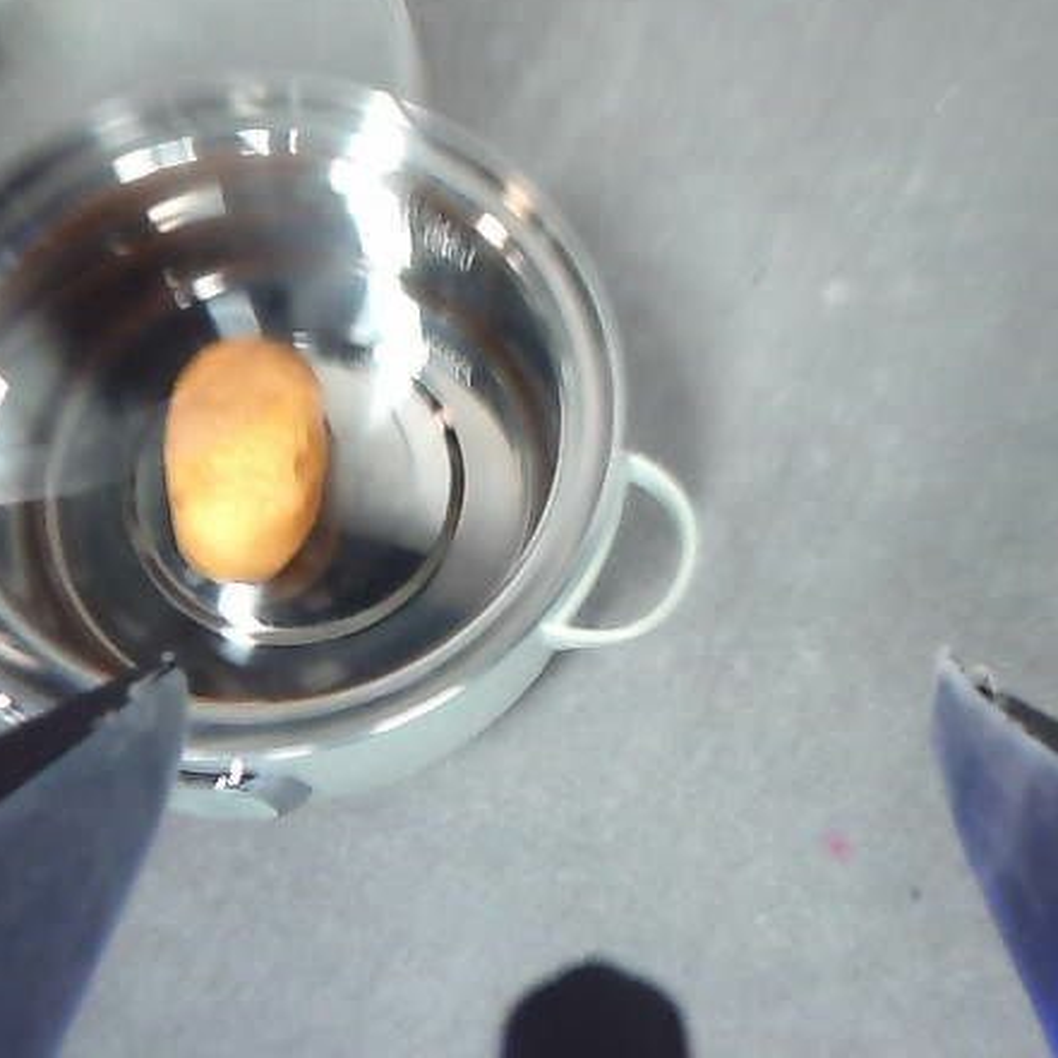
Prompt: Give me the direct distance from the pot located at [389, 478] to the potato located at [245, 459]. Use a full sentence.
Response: The real-world distance between the pot and the potato is approximately 10.3 cm.

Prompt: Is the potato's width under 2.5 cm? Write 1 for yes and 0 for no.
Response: 0

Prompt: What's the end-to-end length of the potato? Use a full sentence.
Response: The real-world length of the potato comes to approximately 9.0 cm.

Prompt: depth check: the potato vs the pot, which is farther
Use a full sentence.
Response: Of the pair the potato and the pot, the one farther out is the pot.

